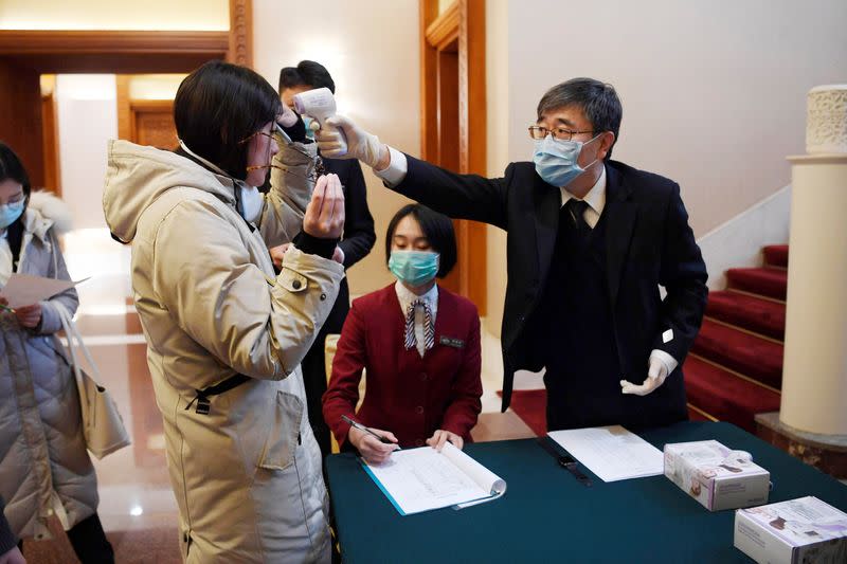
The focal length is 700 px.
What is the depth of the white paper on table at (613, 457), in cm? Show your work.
Edges: (548, 432), (663, 472)
Actual span ~ 29.1 cm
Span in the image = sqrt((663 - 548)**2 + (472 - 432)**2) = 122 px
Depth = focal length * actual span / span in the image = 700 * 29.1 / 122 = 167.0 cm
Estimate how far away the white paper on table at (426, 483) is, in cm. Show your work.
Edges: (364, 464), (506, 489)
Actual span ~ 31.5 cm
Span in the image = sqrt((506 - 364)**2 + (489 - 464)**2) = 144 px
Depth = focal length * actual span / span in the image = 700 * 31.5 / 144 = 153.1 cm
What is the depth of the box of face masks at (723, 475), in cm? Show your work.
Edges: (664, 475), (770, 476)
Actual span ~ 21.6 cm
Span in the image = sqrt((770 - 664)**2 + (476 - 475)**2) = 106 px
Depth = focal length * actual span / span in the image = 700 * 21.6 / 106 = 142.6 cm
